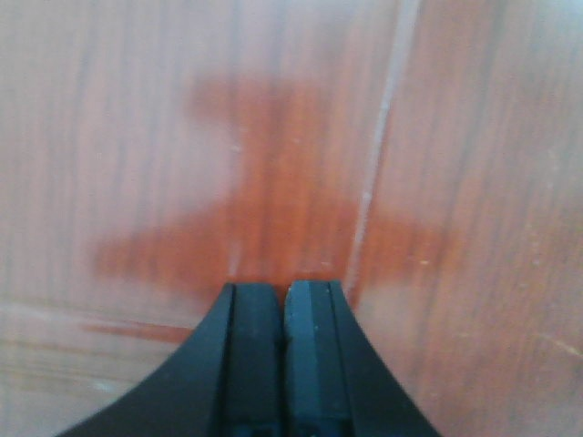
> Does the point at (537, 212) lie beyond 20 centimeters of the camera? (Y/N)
N
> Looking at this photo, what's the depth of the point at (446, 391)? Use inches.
Around 5.0 inches.
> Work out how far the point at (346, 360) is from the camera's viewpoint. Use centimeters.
Around 7.8 centimeters.
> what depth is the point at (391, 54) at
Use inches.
It's 4.0 inches away.
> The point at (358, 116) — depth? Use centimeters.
10.6 centimeters.
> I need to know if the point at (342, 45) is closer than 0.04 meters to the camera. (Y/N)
N
